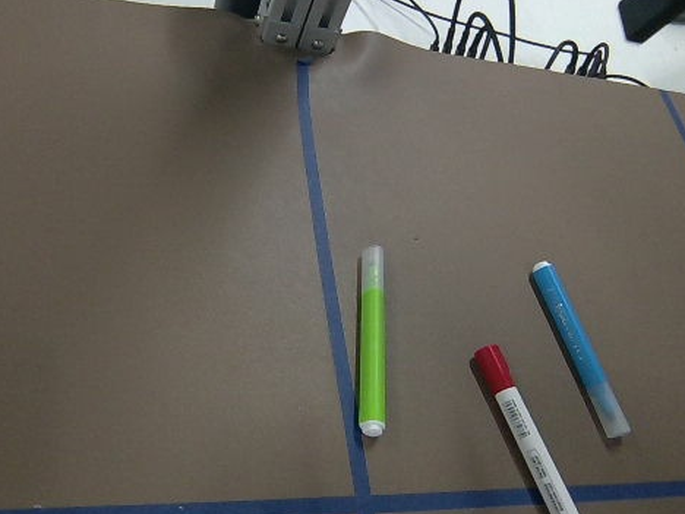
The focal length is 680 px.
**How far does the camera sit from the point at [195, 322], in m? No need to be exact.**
0.41 m

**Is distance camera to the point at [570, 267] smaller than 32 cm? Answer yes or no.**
No

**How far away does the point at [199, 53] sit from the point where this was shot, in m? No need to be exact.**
0.53 m

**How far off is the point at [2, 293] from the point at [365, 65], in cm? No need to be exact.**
36 cm

